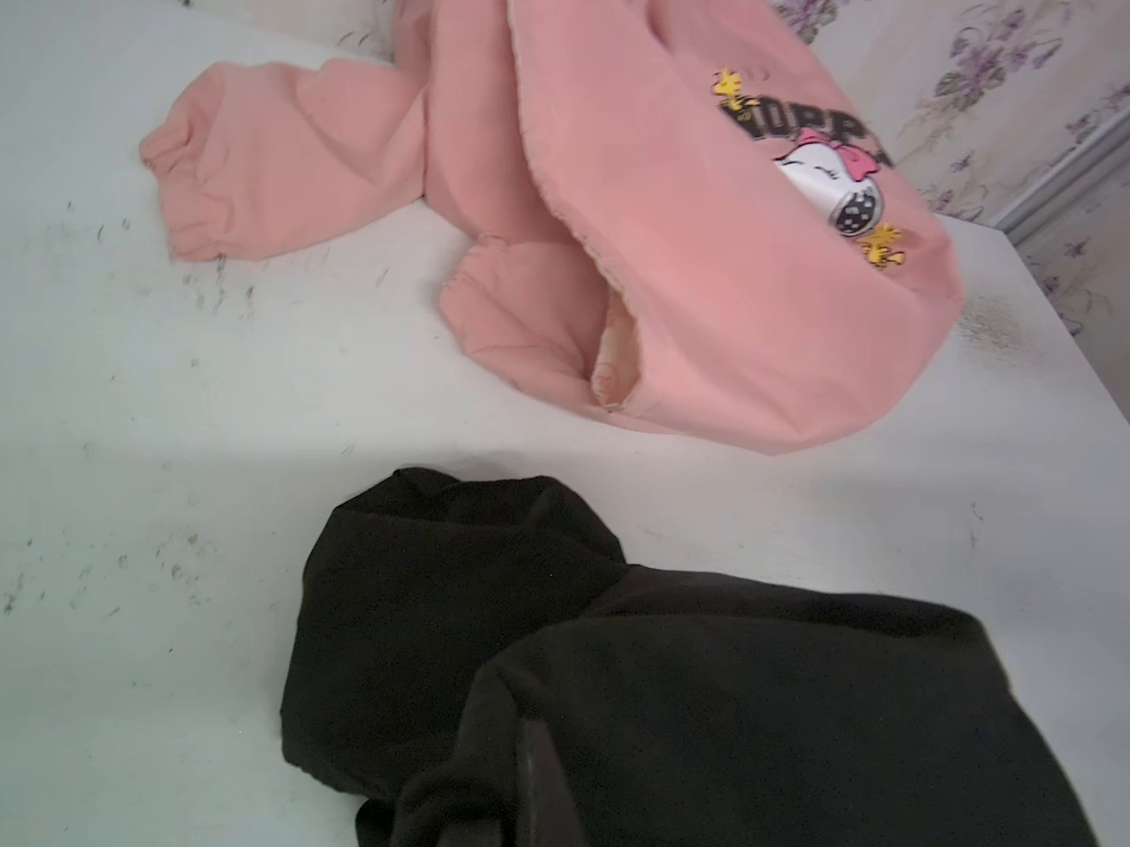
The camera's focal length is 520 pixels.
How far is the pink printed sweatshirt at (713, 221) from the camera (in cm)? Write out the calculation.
True span ~ 43.5 cm
Endpoints: (321, 68), (956, 317)
Apparent span = sqrt((956 - 321)**2 + (317 - 68)**2) = 682 px
Distance = focal length * true span / apparent span = 520 * 43.5 / 682 = 33.2 cm
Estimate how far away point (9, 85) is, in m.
0.325
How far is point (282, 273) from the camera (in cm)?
31.9
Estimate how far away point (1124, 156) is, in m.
0.583
